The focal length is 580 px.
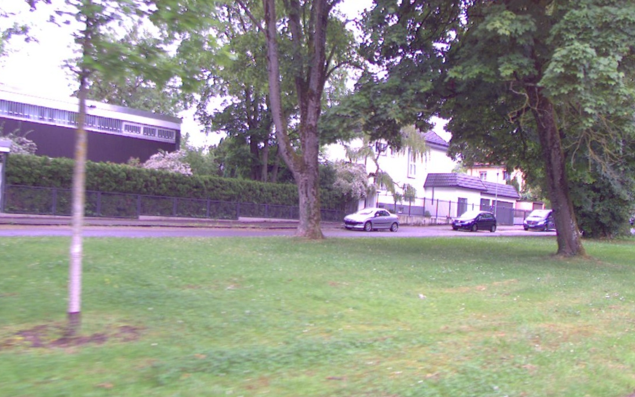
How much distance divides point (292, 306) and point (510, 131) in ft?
42.5

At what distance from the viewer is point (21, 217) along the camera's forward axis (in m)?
23.5

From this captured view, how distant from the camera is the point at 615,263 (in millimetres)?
14800

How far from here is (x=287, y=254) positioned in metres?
13.0

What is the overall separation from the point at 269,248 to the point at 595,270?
7405 millimetres

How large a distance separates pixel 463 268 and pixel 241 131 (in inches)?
994

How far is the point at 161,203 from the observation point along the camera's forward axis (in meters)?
29.2

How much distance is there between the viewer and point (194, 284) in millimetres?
7988

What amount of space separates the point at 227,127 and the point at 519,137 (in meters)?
23.1

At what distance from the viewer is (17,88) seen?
1165 inches

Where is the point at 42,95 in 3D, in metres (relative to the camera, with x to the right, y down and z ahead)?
(-14.68, -5.30, 30.48)

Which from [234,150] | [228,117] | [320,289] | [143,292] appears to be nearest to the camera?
[143,292]

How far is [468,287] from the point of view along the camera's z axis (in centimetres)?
969

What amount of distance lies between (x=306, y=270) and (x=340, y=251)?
438cm

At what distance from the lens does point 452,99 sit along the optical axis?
17118 mm

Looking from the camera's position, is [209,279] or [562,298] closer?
[209,279]

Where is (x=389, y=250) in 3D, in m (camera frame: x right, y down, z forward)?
(1.96, 1.36, 15.81)

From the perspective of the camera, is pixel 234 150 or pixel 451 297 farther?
pixel 234 150

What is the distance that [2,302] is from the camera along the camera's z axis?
6.02m

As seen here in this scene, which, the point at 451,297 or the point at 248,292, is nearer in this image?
the point at 248,292

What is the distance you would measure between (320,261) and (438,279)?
2.70 metres

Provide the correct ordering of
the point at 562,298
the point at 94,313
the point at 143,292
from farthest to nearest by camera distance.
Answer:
the point at 562,298 > the point at 143,292 > the point at 94,313

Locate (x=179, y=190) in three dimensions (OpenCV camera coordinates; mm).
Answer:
(-7196, -383, 29867)
